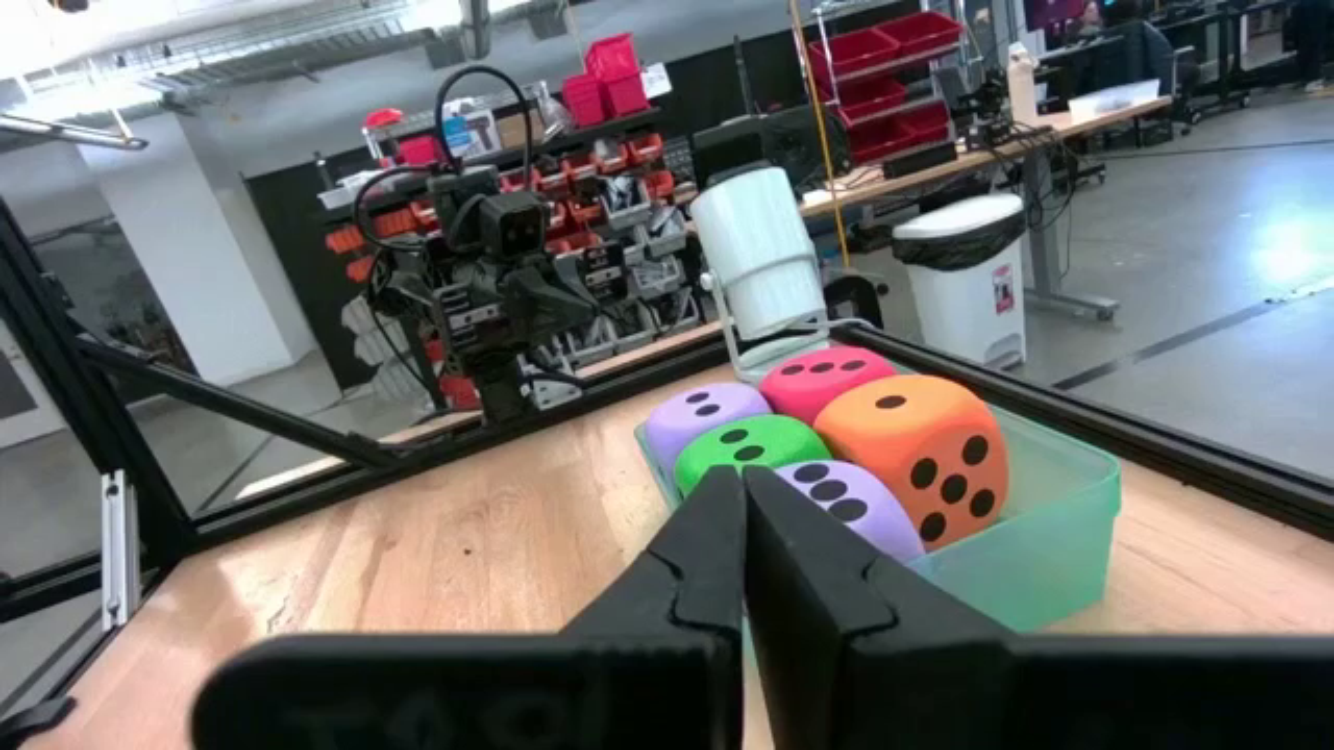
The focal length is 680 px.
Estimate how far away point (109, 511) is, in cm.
63.9
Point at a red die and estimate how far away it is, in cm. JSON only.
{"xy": [807, 382], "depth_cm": 43.4}
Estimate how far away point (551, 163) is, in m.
2.358
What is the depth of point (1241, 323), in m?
2.170
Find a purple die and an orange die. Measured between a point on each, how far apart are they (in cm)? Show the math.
Purple die: at (836, 482), depth ≈ 28.3 cm
Orange die: at (909, 426), depth ≈ 34.4 cm
Offset in the image plane ≈ 5.5 cm
Depth offset = 34.4 - 28.3 = 6.1 cm
Straight-line distance = √(offset in the image plane² + depth offset²) = √(5.5² + 6.1²) = 8.2 cm
